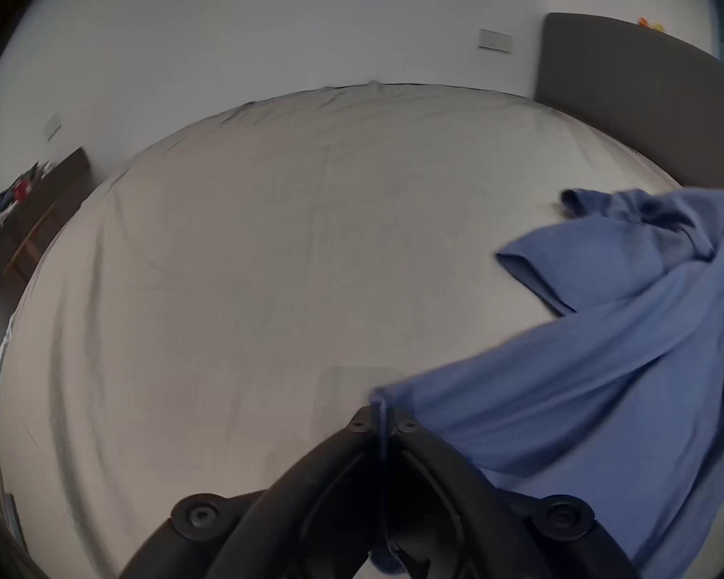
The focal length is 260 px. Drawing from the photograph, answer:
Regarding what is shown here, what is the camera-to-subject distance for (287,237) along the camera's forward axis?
202 millimetres

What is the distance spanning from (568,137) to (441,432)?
2.161ft

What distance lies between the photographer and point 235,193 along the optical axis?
0.269 metres

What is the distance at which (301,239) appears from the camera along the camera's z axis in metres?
0.199

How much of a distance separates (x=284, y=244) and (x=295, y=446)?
0.145 meters

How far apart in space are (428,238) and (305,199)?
12.8cm

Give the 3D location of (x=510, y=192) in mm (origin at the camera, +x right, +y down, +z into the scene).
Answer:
(152, -102, 226)

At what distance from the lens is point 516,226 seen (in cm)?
19.0

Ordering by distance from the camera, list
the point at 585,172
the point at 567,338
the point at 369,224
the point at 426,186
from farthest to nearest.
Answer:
the point at 585,172
the point at 426,186
the point at 369,224
the point at 567,338

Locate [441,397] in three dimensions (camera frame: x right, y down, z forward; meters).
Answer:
(0.038, 0.052, 0.114)

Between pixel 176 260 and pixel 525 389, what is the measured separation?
0.943 ft

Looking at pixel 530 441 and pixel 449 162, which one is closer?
pixel 530 441

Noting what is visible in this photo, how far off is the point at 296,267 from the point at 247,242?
62mm

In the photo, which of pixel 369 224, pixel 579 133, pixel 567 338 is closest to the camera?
pixel 567 338

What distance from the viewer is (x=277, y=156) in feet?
1.091

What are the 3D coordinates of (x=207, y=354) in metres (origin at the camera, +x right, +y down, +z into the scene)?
(-0.097, 0.039, 0.140)

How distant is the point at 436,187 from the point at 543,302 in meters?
0.152

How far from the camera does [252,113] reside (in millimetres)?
651

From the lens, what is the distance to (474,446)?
99mm

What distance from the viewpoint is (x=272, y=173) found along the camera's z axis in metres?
0.291

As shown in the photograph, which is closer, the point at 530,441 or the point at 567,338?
the point at 530,441

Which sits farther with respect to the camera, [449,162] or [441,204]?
[449,162]

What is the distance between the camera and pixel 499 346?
12.6 cm
